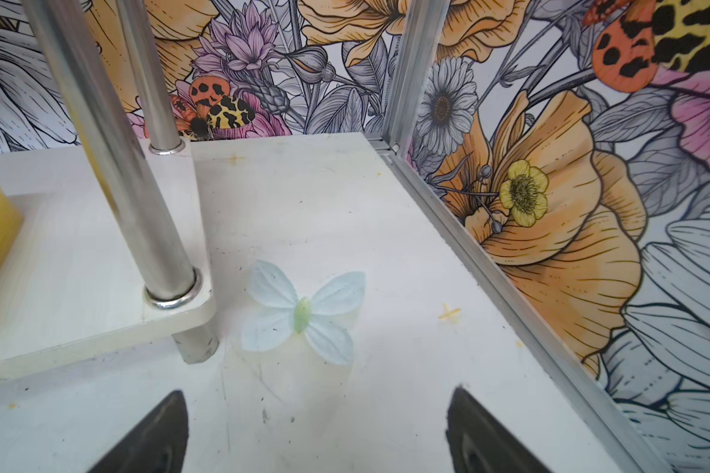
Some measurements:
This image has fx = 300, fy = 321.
distance, fingertips to the printed pale-blue butterfly at column 302, row 317: 15.0 cm.
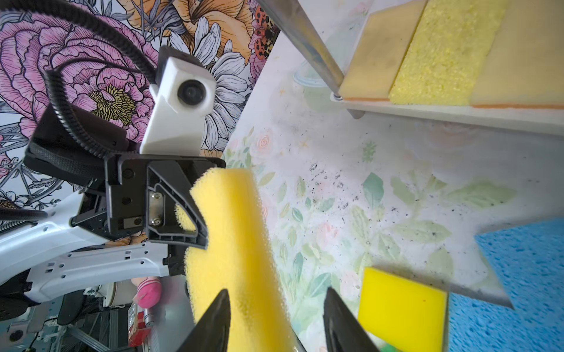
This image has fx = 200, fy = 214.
distance, fingertips to the sponge at column 232, row 238: 3.8 cm.
